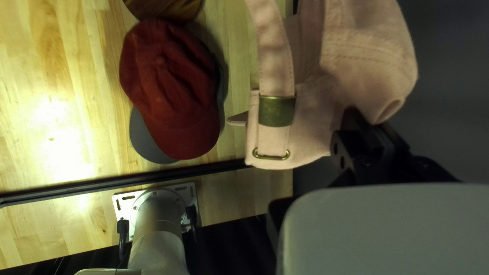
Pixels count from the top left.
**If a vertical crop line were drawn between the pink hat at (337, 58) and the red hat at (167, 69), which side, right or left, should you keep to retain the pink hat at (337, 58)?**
Right

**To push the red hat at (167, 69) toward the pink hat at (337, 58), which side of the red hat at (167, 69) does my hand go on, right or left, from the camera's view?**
Left

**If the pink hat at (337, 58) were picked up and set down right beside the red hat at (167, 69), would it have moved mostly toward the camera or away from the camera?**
Away from the camera

